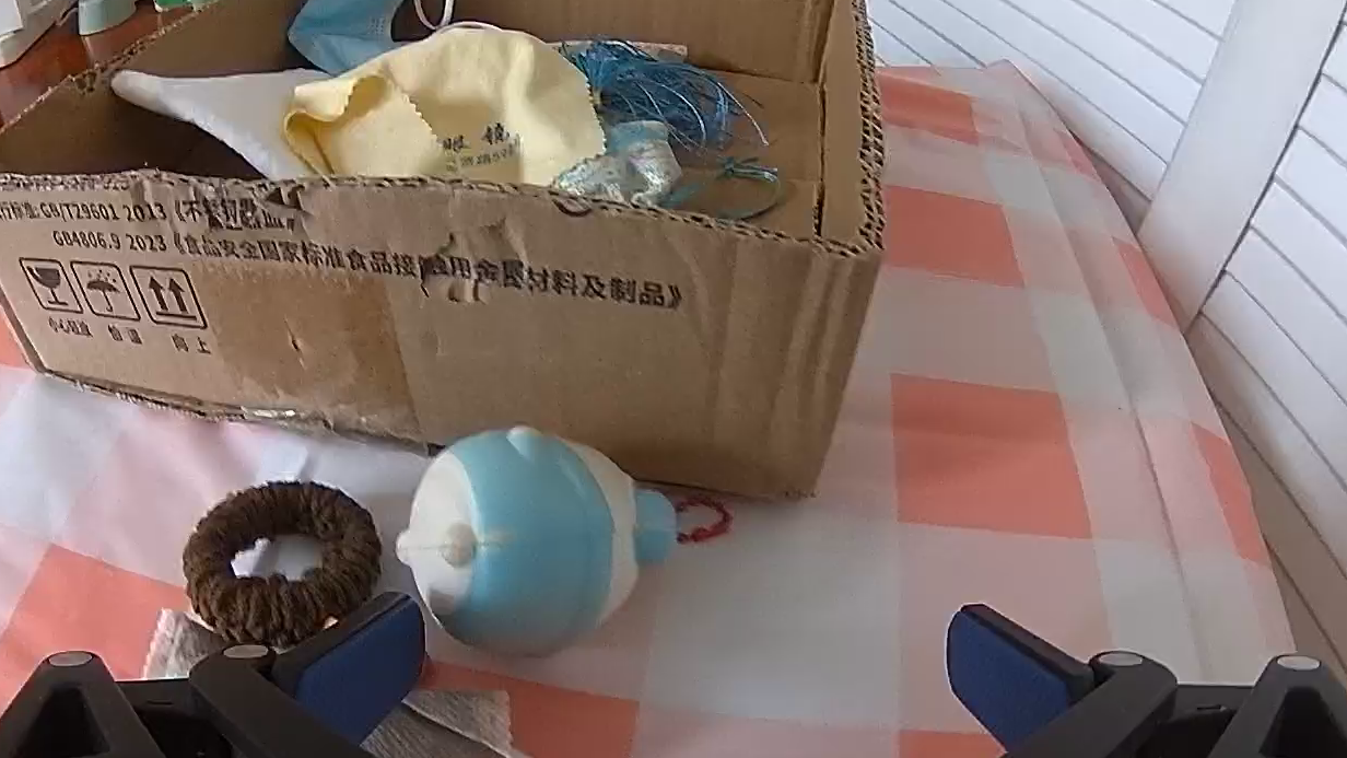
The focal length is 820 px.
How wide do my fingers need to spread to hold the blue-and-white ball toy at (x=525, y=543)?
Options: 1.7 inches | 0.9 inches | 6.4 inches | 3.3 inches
1.7 inches
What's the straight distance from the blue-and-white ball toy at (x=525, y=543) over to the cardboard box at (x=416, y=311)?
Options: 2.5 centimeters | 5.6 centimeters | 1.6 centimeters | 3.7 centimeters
5.6 centimeters
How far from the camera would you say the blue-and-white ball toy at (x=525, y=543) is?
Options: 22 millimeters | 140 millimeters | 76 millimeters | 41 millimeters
140 millimeters
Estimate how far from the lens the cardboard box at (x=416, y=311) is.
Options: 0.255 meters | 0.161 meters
0.161 meters
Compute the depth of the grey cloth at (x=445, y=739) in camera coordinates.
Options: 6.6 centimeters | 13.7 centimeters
13.7 centimeters
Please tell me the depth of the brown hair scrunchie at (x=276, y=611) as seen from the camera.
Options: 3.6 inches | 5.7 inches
5.7 inches
